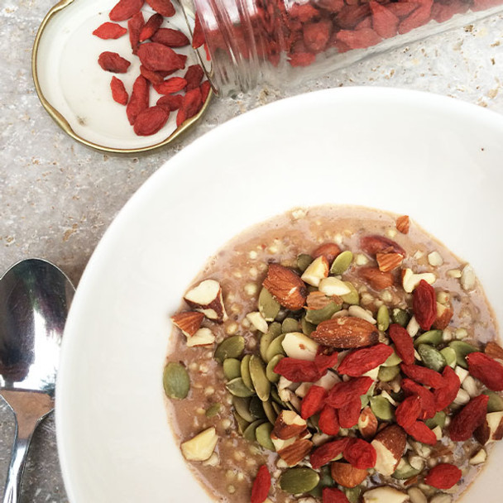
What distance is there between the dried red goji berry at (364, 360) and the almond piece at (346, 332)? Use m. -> 0.011
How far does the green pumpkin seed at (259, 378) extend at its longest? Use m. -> 0.016
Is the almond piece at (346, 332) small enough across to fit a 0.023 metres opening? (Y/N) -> Y.
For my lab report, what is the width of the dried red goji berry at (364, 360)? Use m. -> 0.008
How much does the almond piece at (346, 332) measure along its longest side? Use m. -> 0.023
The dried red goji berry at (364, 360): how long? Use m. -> 0.020
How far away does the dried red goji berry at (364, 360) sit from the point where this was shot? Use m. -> 0.299
